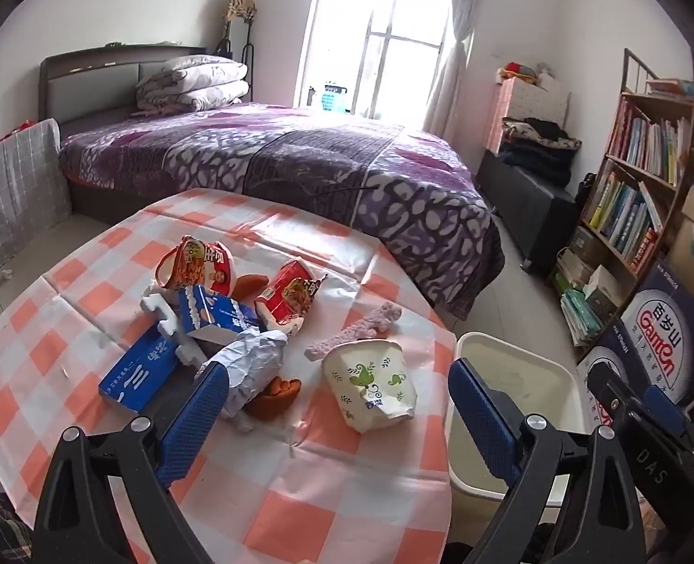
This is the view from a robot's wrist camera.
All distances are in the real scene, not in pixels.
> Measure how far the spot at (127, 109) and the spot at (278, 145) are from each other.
161.9cm.
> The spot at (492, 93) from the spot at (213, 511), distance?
275.7cm.
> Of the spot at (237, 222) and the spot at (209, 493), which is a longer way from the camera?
The spot at (237, 222).
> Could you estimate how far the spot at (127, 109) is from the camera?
119.5cm.
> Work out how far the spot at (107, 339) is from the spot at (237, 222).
29.0cm.
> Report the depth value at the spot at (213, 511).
14.6cm.
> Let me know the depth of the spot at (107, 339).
23.5cm.
